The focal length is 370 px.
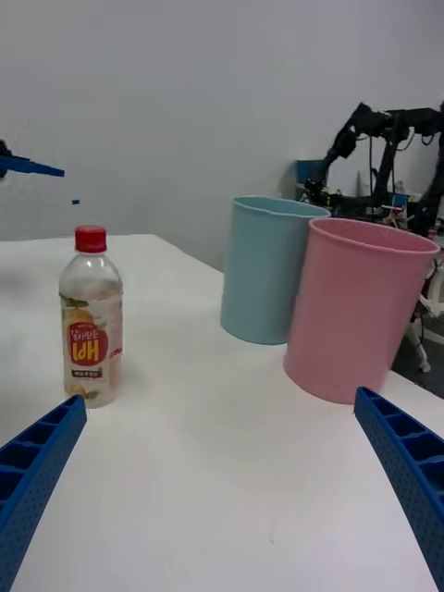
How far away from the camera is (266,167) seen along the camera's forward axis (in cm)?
205.1

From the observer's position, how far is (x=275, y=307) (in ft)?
1.923

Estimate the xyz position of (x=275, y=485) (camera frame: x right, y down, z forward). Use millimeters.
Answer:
(57, 186, 360)

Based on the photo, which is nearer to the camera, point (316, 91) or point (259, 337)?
point (259, 337)

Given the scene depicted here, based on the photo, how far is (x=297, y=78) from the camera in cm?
194.0

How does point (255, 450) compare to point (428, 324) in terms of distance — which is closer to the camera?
point (255, 450)

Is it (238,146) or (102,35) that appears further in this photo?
(238,146)

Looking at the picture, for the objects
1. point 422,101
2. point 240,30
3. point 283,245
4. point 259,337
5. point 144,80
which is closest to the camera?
point 283,245

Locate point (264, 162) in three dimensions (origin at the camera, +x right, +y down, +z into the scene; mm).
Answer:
(257, -762, 2023)

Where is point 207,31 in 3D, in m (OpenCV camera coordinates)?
(-0.046, -1.173, 1.576)

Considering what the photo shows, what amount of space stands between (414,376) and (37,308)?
2.155m

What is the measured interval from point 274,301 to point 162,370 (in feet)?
0.674

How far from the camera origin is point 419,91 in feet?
8.548

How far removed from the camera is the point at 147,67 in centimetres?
149.1

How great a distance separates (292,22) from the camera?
1.798m

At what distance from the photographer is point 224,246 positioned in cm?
209.0

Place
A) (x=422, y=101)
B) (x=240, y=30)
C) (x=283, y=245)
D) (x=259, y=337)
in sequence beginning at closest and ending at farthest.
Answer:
(x=283, y=245) < (x=259, y=337) < (x=240, y=30) < (x=422, y=101)

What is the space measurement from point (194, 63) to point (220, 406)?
1.644 metres

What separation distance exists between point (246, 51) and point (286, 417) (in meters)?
1.829

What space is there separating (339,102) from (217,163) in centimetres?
95.4

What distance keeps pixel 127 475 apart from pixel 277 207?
19.93 inches

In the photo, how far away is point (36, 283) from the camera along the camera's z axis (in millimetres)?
725

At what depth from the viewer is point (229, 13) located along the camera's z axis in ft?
5.249
